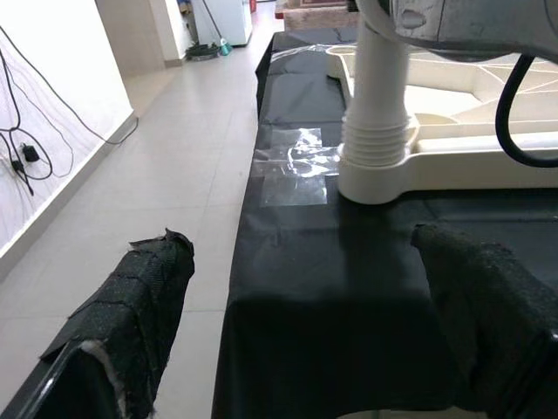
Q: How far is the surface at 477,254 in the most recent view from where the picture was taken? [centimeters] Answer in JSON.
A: {"result_cm": 7.5}
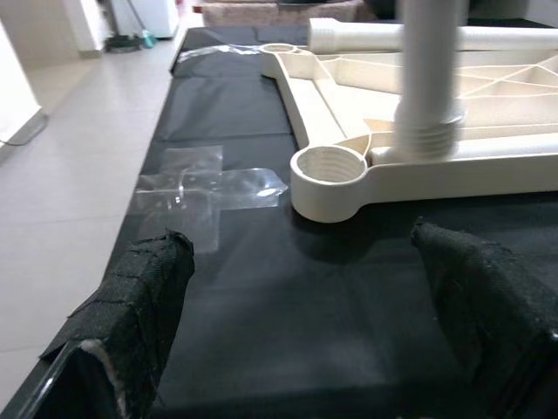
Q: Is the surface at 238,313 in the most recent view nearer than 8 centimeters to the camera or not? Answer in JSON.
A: {"result": false}
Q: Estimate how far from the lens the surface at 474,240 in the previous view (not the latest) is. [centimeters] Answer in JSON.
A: {"result_cm": 7.9}
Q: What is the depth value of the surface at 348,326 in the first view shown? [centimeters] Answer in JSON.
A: {"result_cm": 19.2}
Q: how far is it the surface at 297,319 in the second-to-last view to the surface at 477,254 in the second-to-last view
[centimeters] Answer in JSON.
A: {"result_cm": 13.6}
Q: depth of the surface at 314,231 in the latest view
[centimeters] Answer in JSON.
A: {"result_cm": 21.4}
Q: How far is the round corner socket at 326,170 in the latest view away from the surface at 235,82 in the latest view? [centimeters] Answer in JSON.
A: {"result_cm": 25.1}
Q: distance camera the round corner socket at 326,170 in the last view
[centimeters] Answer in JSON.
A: {"result_cm": 23.3}
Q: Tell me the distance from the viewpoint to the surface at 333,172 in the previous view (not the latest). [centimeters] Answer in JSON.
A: {"result_cm": 30.3}
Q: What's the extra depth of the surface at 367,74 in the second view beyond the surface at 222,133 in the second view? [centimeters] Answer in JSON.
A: {"result_cm": 7.7}
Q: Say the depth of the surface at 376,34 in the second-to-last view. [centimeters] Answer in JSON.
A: {"result_cm": 20.5}
